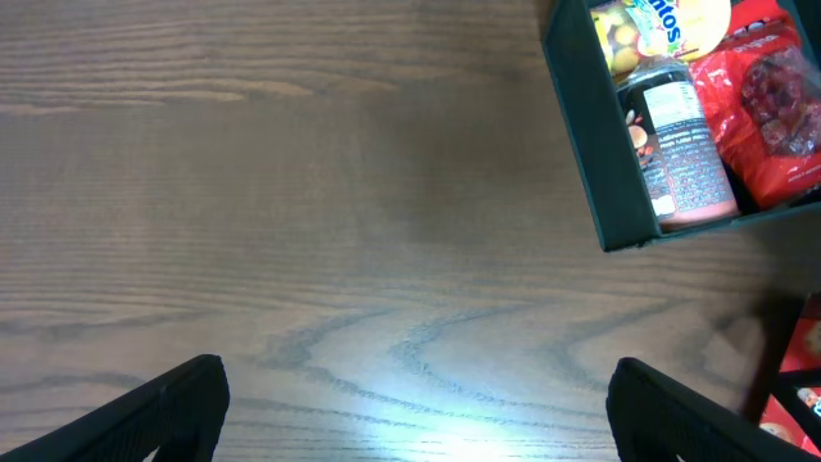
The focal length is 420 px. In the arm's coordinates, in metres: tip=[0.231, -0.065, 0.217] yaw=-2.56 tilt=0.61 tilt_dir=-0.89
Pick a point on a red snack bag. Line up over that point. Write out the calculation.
Red snack bag: pixel (757, 78)
Spot straight below the gripper: (431, 320)
Gap right in the picture ≈ 0.220 m
Gap up in the picture ≈ 0.165 m
Picture right, in the arm's axes = (cos(yaw), sin(yaw)) = (cos(-2.56), sin(-2.56)) = (-0.836, -0.549)
Picture up, in the arm's axes = (-sin(yaw), cos(yaw)) = (0.549, -0.836)
Move = gap right × picture right + gap up × picture up = 0.220 × (-0.836, -0.549) + 0.165 × (0.549, -0.836) = (-0.093, -0.259) m
New position = tip + move = (0.231, -0.065) + (-0.093, -0.259) = (0.138, -0.324) m
Distance to move = √((-0.093)² + (-0.259)²) = 0.275 m
Lined up before the move (within 0.02 m)? 0.275 ≥ 0.02, so no
